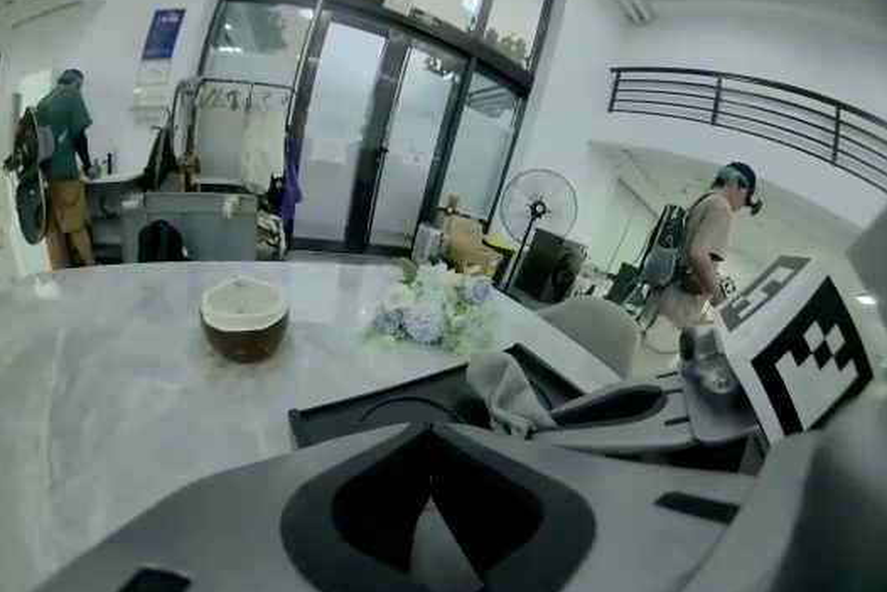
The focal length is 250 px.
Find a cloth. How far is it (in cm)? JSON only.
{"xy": [499, 385], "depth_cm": 16.6}
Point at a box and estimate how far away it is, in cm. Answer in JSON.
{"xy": [370, 414], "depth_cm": 16.7}
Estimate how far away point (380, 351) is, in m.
0.338
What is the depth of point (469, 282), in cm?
37.5
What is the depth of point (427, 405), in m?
0.188
